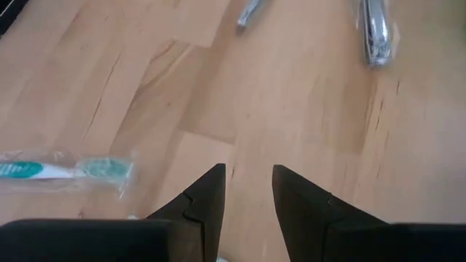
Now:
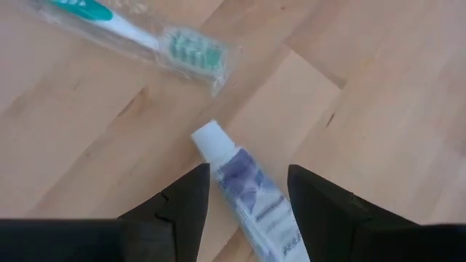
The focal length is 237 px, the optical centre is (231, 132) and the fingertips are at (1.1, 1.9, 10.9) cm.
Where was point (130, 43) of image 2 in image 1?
[59, 181]
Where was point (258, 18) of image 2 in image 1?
[151, 120]
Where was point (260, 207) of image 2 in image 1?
out of view
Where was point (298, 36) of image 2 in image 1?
[186, 120]
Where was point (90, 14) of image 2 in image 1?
[26, 174]
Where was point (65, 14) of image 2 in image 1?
[9, 181]
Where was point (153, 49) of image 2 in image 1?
[74, 180]
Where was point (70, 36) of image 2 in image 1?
[15, 194]
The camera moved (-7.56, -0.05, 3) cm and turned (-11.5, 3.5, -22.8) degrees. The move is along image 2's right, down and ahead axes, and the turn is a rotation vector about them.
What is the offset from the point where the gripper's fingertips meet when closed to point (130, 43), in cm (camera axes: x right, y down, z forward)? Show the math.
In image 1: (59, 181)
Lens distortion: small
Without the rotation = (59, 181) rotated by (11.5, -3.5, 22.8) degrees = (38, 58)
Parallax in x = 38 - 130 = -92 px
Pixels from centre = 38 - 231 = -193 px
Depth = (focal length * move right - pixels from centre * move ahead) / parallax = (237 * (-7.56) - (-193) * 3) / (-92) = (-1791.72 - (-579)) / (-92) = -1212.72 / (-92) = 13.2 cm
Right of the camera = (x - centre x) * depth / focal length = (130 - 231) * 13.2 / 237 = -5.6 cm
Down from the camera = (y - centre y) * depth / focal length = (43 - 132) * 13.2 / 237 = -5.0 cm
Offset = (right, down, depth) - fingertips = (-5.6, -5.0, 13.2) - (1.1, 1.9, 10.9) = (-6.7, -6.9, 2.3) cm
Would closing now pinch that exact spot? no
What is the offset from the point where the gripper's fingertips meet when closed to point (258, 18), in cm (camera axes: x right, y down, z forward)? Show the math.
In image 1: (151, 120)
Lens distortion: small
Without the rotation = (151, 120) rotated by (11.5, -3.5, 22.8) degrees = (152, 36)
Parallax in x = 152 - 258 = -106 px
Pixels from centre = 152 - 231 = -79 px
Depth = (focal length * move right - pixels from centre * move ahead) / parallax = (237 * (-7.56) - (-79) * 3) / (-106) = (-1791.72 - (-237)) / (-106) = -1554.72 / (-106) = 14.7 cm
Right of the camera = (x - centre x) * depth / focal length = (258 - 231) * 14.7 / 237 = 1.7 cm
Down from the camera = (y - centre y) * depth / focal length = (18 - 132) * 14.7 / 237 = -7.1 cm
Offset = (right, down, depth) - fingertips = (1.7, -7.1, 14.7) - (1.1, 1.9, 10.9) = (0.6, -9.0, 3.8) cm
Would closing now pinch that exact spot? no
